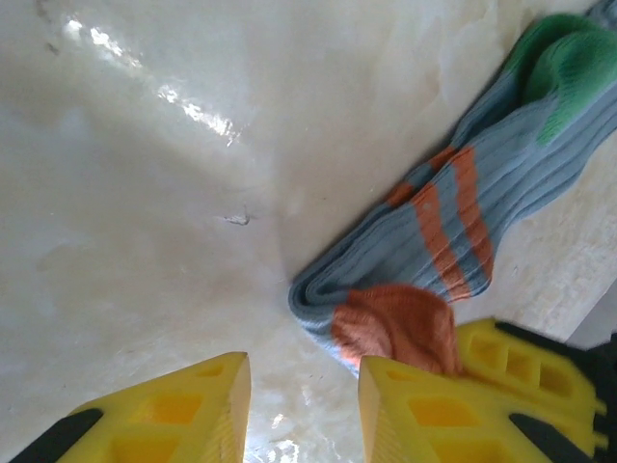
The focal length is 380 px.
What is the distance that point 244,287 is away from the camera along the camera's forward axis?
113mm

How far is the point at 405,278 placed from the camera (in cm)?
14.8

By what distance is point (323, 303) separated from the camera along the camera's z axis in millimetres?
123

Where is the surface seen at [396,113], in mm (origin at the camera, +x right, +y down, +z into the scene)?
(29, -37, 115)

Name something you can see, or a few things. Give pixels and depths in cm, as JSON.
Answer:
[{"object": "blue-grey sock", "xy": [453, 212], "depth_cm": 14.6}]

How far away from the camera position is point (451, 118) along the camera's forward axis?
0.433 feet

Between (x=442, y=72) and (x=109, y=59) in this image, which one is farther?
(x=442, y=72)

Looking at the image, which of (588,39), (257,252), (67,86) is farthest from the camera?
(588,39)

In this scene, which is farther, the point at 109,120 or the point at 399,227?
the point at 399,227

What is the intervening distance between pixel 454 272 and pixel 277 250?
0.09 m

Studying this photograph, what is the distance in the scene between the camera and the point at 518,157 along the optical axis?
0.15 metres

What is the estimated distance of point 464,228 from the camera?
155 mm

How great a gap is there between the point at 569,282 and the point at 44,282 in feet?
1.45

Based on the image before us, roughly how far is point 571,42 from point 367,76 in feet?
0.28

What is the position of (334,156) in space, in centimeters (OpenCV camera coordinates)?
(0.9, -2.2, 10.8)

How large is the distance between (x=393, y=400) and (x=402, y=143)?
0.08 metres

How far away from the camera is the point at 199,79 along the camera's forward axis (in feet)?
0.25

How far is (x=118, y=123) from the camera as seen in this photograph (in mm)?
72
